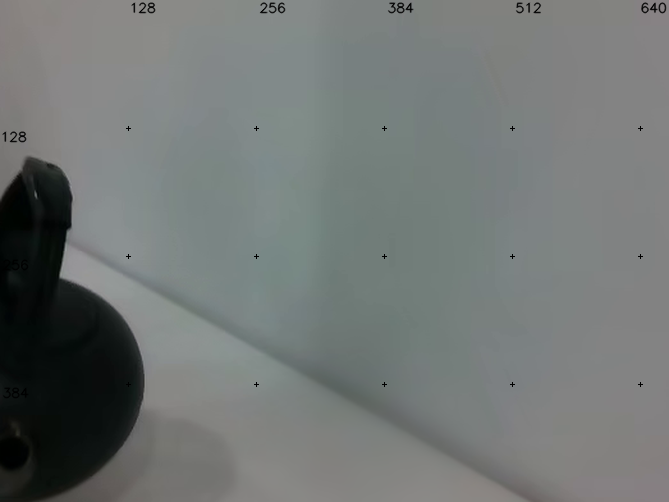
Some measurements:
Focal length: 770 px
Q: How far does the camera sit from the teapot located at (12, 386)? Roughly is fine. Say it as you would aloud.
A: thirty-two centimetres
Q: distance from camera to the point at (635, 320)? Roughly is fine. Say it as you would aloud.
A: thirty-six centimetres
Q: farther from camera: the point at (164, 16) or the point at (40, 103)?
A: the point at (40, 103)
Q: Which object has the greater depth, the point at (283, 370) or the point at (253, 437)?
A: the point at (283, 370)
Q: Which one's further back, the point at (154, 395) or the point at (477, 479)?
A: the point at (154, 395)
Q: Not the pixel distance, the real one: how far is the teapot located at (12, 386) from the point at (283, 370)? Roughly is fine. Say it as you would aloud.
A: twenty-seven centimetres
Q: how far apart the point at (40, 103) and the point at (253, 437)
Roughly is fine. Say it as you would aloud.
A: forty-four centimetres
